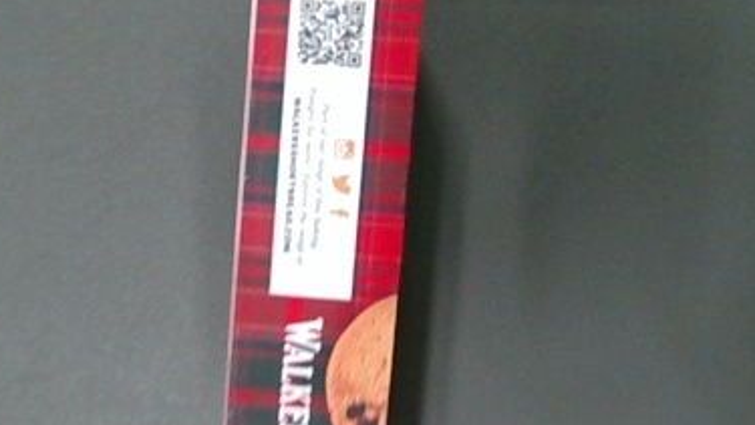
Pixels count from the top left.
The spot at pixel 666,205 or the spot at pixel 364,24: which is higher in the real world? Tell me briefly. The one that's higher is the spot at pixel 364,24.
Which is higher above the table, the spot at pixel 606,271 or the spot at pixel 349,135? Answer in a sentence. Of the spot at pixel 606,271 and the spot at pixel 349,135, the spot at pixel 349,135 is higher.
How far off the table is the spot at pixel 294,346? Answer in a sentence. Relative to the table, the height of the spot at pixel 294,346 is 8.1 centimetres.
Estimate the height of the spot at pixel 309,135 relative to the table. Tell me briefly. The spot at pixel 309,135 is 8.1 centimetres above the table.
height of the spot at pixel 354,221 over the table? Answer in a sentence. Relative to the table, the height of the spot at pixel 354,221 is 8.1 centimetres.
